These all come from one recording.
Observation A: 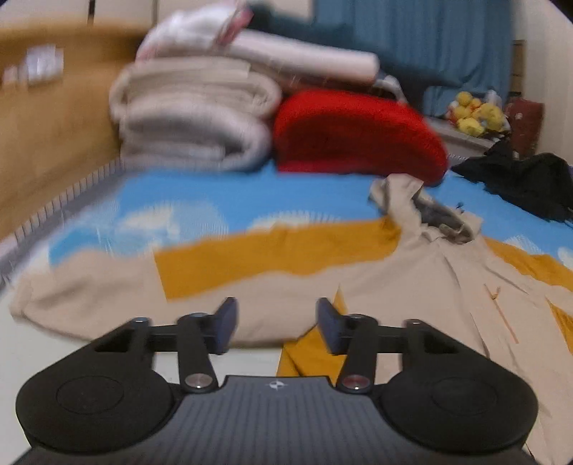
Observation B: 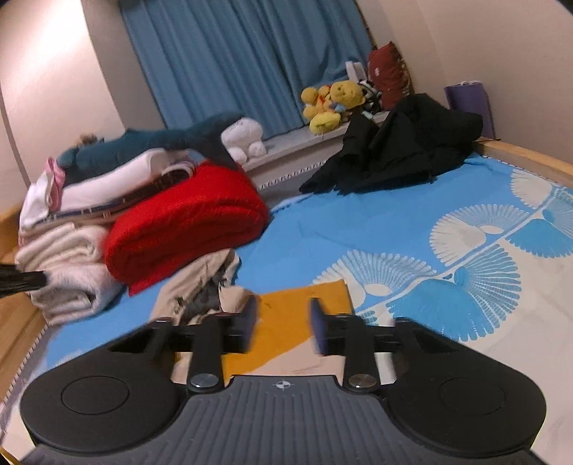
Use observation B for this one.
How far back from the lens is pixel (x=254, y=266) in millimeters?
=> Maybe 698 mm.
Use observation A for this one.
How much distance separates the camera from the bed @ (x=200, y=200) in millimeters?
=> It's roughly 639 mm from the lens.
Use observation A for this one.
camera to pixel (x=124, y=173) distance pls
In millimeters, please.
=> 800 mm, roughly.
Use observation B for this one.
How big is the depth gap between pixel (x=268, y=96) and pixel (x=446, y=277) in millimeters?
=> Around 1293 mm, I think.
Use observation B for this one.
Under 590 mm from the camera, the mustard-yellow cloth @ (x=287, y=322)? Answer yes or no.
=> Yes
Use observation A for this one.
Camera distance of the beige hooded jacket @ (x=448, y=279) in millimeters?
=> 395 mm, roughly.
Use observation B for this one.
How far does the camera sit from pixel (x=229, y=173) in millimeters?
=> 889 mm from the camera.
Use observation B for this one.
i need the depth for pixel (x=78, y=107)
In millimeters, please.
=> Close to 959 mm.
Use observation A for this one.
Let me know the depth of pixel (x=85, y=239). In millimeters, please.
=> That's 488 mm.
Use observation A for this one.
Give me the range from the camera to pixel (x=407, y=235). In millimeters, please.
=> 465 mm.
